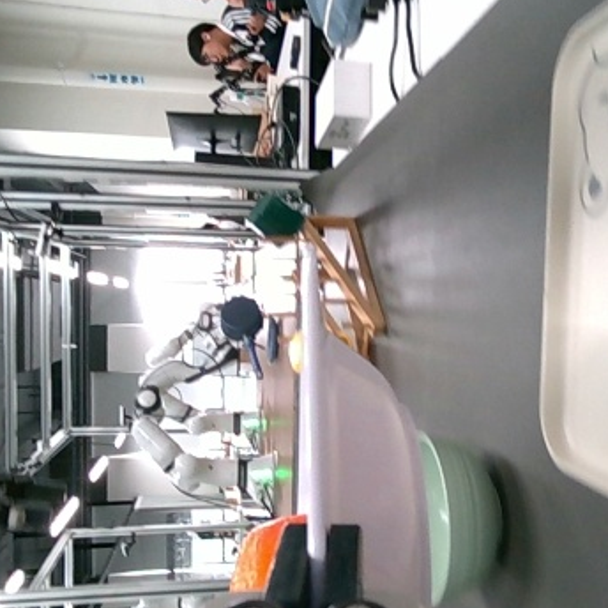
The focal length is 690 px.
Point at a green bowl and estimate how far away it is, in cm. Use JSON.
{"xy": [463, 506], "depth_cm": 50.4}
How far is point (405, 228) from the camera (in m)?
0.826
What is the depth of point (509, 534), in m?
0.521
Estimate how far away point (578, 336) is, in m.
0.421
